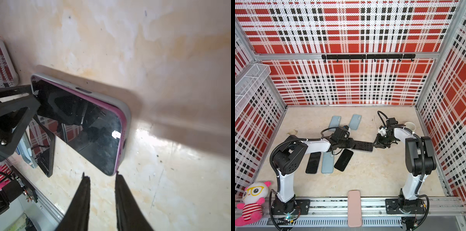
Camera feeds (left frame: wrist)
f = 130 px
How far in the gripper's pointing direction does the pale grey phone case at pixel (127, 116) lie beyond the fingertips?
Roughly 3.5 centimetres.

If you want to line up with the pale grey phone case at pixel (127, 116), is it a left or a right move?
Right.

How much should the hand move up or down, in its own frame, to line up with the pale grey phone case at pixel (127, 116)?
Up 3.6 centimetres.

